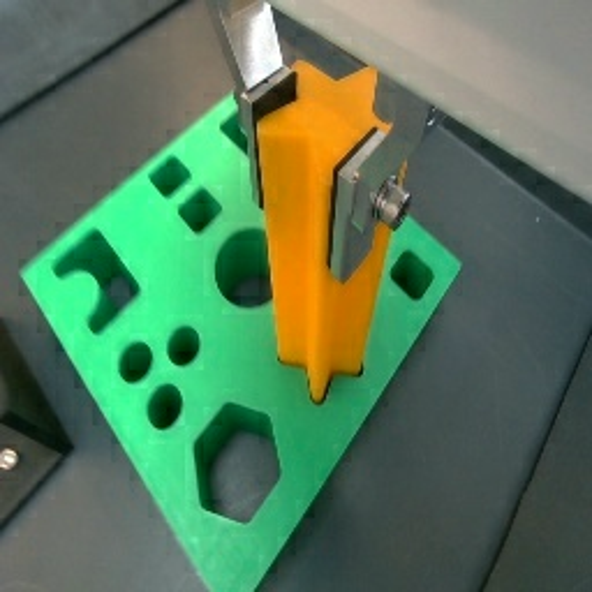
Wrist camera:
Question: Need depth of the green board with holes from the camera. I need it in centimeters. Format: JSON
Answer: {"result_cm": 25.4}

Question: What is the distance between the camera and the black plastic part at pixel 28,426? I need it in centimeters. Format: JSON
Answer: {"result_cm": 22.1}

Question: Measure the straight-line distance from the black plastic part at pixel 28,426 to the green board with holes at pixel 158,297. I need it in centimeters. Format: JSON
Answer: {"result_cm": 9.7}

